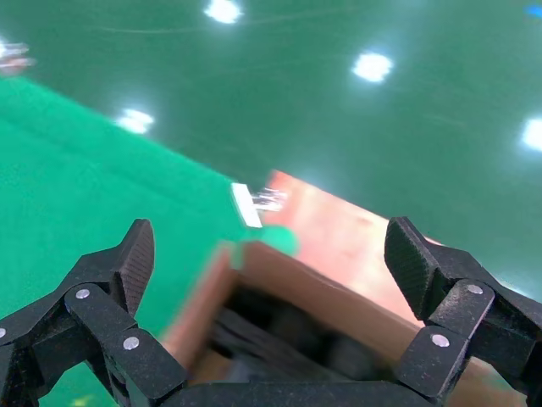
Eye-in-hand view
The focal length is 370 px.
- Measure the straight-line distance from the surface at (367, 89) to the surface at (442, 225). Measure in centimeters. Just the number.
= 23.6
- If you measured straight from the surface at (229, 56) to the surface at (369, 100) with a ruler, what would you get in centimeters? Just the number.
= 23.4
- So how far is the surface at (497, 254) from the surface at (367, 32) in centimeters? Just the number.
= 39.8
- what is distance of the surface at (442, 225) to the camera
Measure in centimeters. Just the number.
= 53.1
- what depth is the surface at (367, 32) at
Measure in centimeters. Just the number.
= 62.6
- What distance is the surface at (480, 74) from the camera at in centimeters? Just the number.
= 61.1
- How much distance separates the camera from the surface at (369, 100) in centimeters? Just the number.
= 58.7
